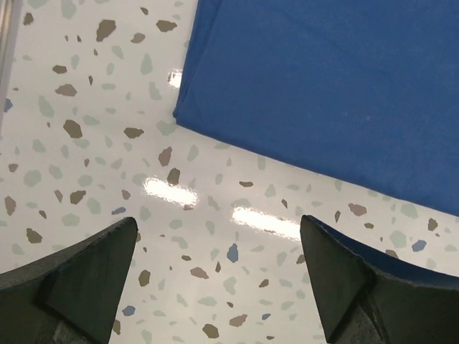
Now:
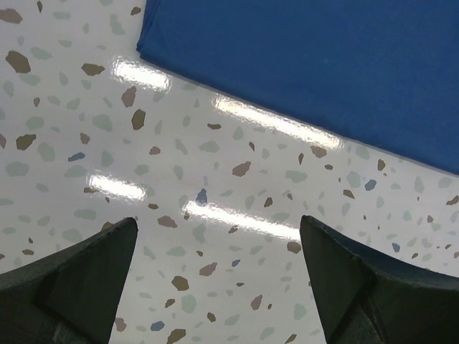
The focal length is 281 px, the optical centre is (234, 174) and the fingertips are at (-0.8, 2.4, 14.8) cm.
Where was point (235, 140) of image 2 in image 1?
[267, 197]
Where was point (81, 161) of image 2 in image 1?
[122, 215]
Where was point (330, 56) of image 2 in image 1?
[373, 114]
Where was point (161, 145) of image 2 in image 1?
[195, 201]
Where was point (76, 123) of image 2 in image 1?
[118, 181]
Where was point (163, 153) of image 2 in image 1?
[196, 209]
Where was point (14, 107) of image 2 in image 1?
[69, 167]
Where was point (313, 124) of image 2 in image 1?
[351, 182]
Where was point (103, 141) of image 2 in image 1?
[142, 197]
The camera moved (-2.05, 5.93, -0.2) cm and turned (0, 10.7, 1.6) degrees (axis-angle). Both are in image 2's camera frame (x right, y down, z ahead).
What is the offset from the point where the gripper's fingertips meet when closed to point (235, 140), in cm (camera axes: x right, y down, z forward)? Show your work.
Same point in image 1: (267, 197)
Lens distortion: small
With the camera's turn undone = (267, 197) rotated by (0, -10.7, -1.6) degrees = (215, 197)
Parallax in y = 197 - 140 = 57 px
Pixels from centre = 197 - 174 = 23 px
Depth = (focal length × move down - pixels from centre × move ahead) / parallax = (281 × 5.93 - 23 × (-0.2)) / 57 = (1666.33 - (-4.6)) / 57 = 1670.93 / 57 = 29.3 cm
Right of the camera = (x - centre x) × depth / focal length = (235 - 234) × 29.3 / 281 = 0.1 cm
Down from the camera = (y - centre y) × depth / focal length = (140 - 174) × 29.3 / 281 = -3.5 cm
From the fingertips = (right, down, depth) - fingertips = (0.1, -3.5, 29.3) - (-0.8, 2.4, 14.8) = (0.9, -5.9, 14.5) cm
Is that point where the fingertips would close? no
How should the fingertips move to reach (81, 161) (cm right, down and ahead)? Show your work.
Same point in image 1: (122, 215)
Lens distortion: small
With the camera's turn undone = (122, 215) rotated by (0, -10.7, -1.6) degrees = (57, 223)
Parallax in y = 223 - 161 = 62 px
Pixels from centre = 223 - 174 = 49 px
Depth = (focal length × move down - pixels from centre × move ahead) / parallax = (281 × 5.93 - 49 × (-0.2)) / 62 = (1666.33 - (-9.8)) / 62 = 1676.13 / 62 = 27.0 cm
Right of the camera ≈ -14.8 cm
Down from the camera ≈ -1.2 cm
From the fingertips = (right, down, depth) - fingertips = (-14.8, -1.2, 27.0) - (-0.8, 2.4, 14.8) = (-14.0, -3.6, 12.2) cm
Is that point where the fingertips would close? no
